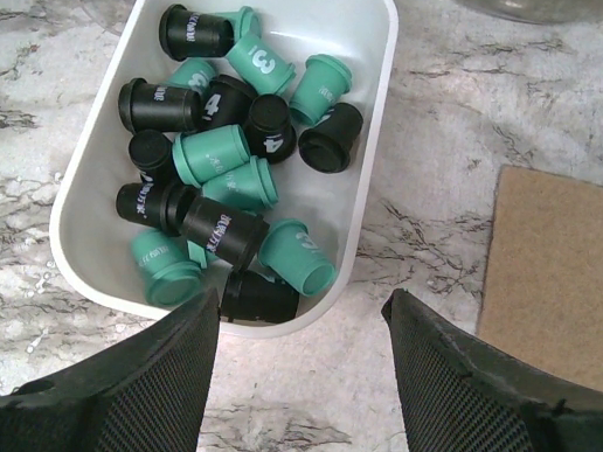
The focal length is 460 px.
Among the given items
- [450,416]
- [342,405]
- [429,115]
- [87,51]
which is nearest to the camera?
[450,416]

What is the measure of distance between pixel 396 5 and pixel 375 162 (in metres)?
0.142

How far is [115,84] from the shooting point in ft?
0.903

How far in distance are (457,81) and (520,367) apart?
30.6 centimetres

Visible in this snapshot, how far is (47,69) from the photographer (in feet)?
1.170

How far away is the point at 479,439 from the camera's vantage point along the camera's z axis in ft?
0.230

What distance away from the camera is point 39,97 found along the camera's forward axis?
0.348 m

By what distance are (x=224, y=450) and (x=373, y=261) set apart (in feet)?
0.486

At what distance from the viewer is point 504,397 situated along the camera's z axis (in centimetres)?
6.6

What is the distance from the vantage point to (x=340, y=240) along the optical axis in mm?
305

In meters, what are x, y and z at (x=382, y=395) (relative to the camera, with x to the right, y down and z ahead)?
(0.050, 0.103, 0.273)

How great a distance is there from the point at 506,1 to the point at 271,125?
194mm

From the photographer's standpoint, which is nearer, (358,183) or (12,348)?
(358,183)

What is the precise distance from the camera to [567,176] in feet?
1.052

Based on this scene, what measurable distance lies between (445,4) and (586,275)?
0.775 feet

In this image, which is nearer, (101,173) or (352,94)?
(101,173)

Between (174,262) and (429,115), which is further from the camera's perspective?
(429,115)

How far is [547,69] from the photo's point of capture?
0.351m

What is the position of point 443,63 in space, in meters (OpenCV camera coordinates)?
(0.109, -0.124, 0.354)

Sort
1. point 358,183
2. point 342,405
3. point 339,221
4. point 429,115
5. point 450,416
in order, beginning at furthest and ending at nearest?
1. point 429,115
2. point 339,221
3. point 342,405
4. point 358,183
5. point 450,416

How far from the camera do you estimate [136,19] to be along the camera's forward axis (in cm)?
28.8

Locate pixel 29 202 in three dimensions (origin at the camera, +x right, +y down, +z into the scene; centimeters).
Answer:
(-18.7, -1.6, 31.9)

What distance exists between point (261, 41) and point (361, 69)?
0.079 meters
